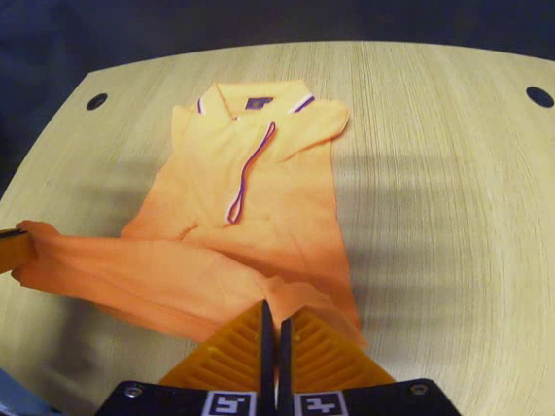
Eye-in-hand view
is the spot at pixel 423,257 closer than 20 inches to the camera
Yep.

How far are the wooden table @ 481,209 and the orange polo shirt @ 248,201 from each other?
10.1 inches.

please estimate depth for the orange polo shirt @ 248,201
13.1 inches.

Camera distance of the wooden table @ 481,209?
11.3 inches.

